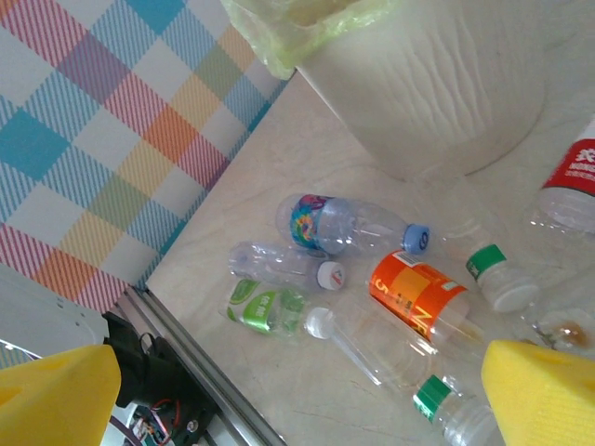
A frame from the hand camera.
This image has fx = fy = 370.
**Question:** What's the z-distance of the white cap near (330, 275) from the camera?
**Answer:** 41.7 cm or so.

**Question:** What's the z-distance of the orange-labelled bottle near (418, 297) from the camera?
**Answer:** 31.9 cm or so.

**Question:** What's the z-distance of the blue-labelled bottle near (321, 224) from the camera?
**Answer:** 43.3 cm or so.

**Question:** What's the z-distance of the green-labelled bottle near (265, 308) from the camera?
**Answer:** 42.4 cm or so.

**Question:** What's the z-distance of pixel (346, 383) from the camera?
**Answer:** 37.9 cm or so.

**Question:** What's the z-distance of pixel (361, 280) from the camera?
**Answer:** 43.4 cm or so.

